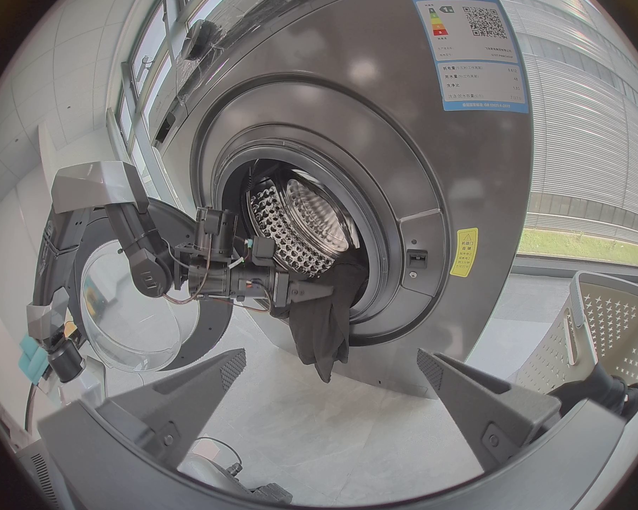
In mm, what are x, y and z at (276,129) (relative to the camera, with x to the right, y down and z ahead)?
(-47, -136, 173)

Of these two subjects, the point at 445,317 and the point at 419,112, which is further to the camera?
the point at 445,317

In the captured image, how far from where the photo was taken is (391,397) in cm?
41.7

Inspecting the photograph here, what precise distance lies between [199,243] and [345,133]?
19.8 cm

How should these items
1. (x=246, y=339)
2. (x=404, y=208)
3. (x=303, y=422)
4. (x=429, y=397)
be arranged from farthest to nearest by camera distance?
(x=246, y=339) → (x=303, y=422) → (x=429, y=397) → (x=404, y=208)

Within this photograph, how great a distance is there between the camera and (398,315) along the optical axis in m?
0.24

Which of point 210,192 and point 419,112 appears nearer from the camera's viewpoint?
point 419,112

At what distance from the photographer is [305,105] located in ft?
0.47

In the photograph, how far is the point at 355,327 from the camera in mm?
313

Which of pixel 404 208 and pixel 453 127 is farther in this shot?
pixel 404 208

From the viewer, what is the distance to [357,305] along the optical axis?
277 mm

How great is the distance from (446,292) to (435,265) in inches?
1.51

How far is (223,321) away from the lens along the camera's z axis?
0.43 metres

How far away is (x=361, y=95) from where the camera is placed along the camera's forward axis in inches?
4.53

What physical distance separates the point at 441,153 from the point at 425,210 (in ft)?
0.17

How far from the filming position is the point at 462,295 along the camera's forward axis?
168 millimetres

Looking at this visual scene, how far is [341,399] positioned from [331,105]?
0.65 metres

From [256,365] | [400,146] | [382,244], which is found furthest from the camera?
[256,365]

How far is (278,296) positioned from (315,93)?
0.775 ft

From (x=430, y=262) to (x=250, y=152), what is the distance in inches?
9.66

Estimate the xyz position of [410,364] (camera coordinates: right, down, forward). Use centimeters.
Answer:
(17.6, 21.3, 29.7)

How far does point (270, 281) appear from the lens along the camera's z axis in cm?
24.1

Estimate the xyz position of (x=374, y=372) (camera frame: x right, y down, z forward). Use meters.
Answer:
(0.132, 0.285, 0.387)
